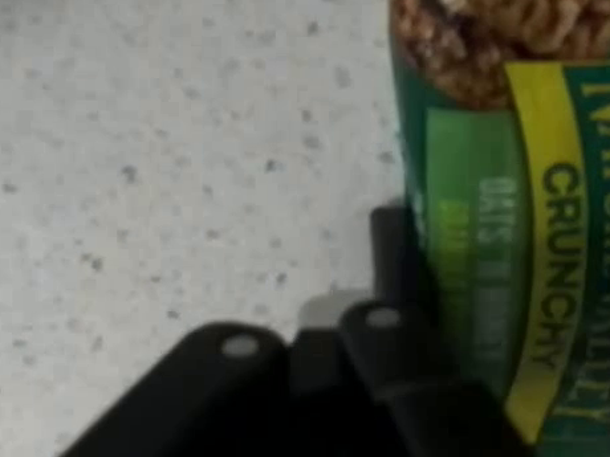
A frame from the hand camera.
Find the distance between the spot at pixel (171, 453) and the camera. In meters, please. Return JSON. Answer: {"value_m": 0.102}
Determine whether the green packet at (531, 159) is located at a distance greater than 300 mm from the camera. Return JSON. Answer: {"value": false}
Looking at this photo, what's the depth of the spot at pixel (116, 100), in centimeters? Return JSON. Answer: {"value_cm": 16.4}
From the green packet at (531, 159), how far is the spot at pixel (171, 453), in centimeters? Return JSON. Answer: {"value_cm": 6.4}
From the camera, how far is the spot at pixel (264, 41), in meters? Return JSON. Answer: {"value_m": 0.156}
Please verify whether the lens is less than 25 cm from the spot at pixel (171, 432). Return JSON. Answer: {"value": true}
